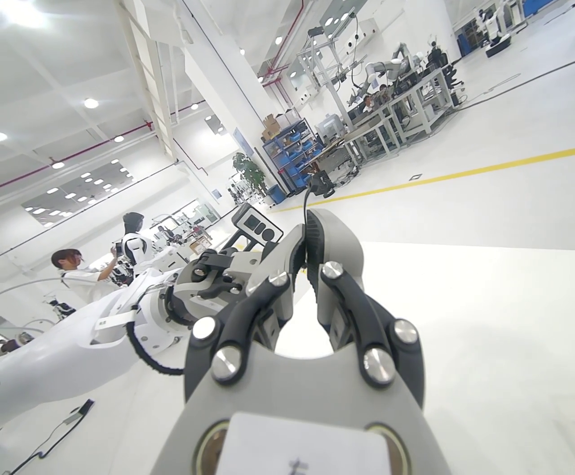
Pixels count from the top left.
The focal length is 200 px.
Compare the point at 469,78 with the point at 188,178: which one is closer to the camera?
the point at 469,78
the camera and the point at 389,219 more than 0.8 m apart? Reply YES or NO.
YES
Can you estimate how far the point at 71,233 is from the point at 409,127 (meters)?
8.40 m
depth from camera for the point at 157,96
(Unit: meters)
5.10 m
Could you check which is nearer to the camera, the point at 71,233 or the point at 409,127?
the point at 409,127
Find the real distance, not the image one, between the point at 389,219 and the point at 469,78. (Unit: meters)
4.86 m
